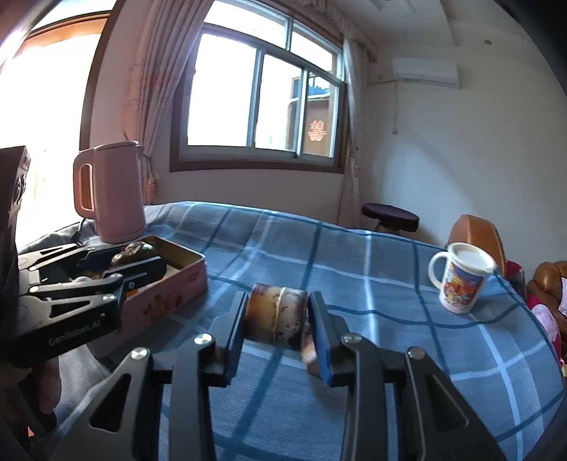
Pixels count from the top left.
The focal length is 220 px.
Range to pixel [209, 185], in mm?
It's roughly 1316 millimetres from the lens.

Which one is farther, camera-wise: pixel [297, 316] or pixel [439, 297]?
The more distant is pixel [439, 297].

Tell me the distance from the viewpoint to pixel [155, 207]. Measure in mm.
548 millimetres from the camera.

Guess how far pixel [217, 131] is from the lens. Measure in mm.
I'd say 1317 millimetres.

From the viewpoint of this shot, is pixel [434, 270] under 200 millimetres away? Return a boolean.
False

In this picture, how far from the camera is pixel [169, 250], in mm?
Around 335 millimetres.

